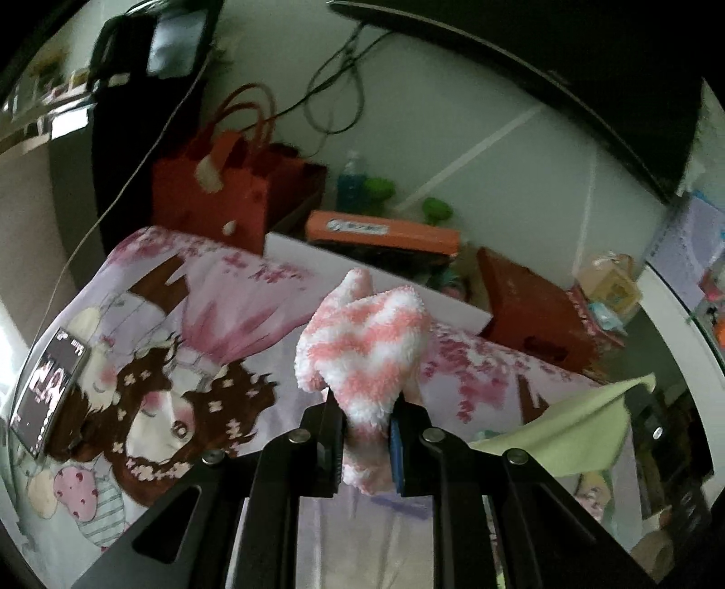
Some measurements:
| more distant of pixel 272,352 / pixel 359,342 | pixel 272,352 |
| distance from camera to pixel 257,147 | 15.2 in |
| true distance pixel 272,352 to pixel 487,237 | 23.9 in |
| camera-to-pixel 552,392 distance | 15.7 in |
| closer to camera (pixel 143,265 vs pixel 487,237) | pixel 143,265 |
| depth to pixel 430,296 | 17.3 in |
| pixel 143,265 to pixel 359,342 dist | 15.3 in |
